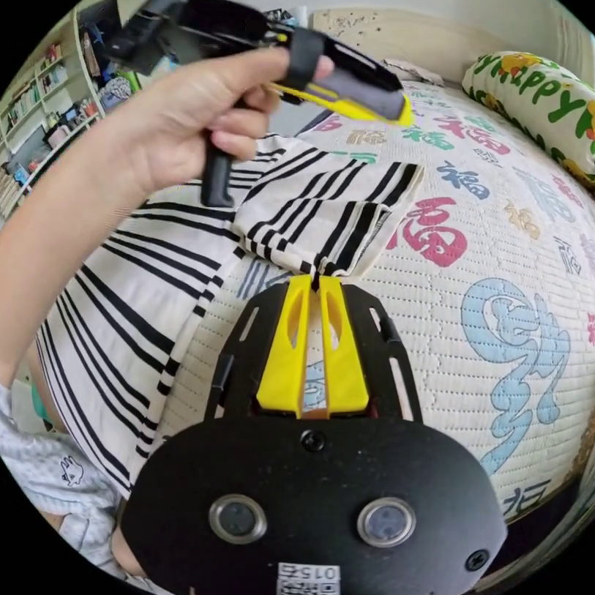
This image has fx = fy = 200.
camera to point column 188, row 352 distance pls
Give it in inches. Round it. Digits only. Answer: 7
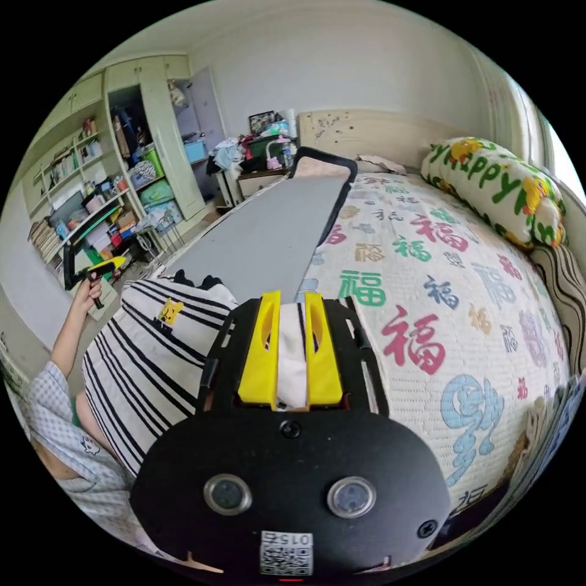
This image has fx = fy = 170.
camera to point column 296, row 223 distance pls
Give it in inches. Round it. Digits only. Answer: 22
